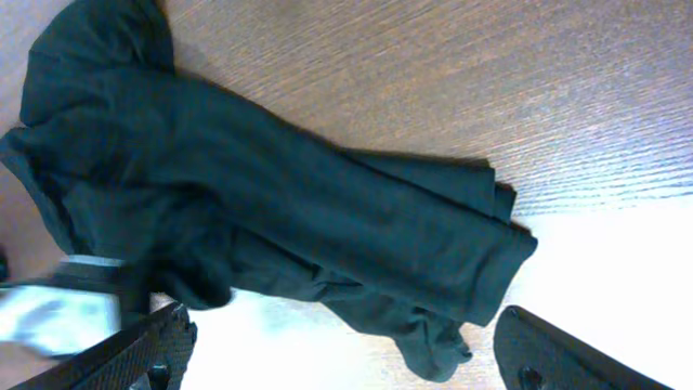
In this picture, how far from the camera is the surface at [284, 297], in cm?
36.3 centimeters from the camera.
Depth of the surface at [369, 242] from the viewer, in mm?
Maybe 320 millimeters.
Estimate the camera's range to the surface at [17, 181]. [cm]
48.0 centimeters or so.
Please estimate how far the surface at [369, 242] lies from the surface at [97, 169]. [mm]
Approximately 324 millimeters.
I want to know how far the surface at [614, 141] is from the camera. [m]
The depth is 0.244 meters.
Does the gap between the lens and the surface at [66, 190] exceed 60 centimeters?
no
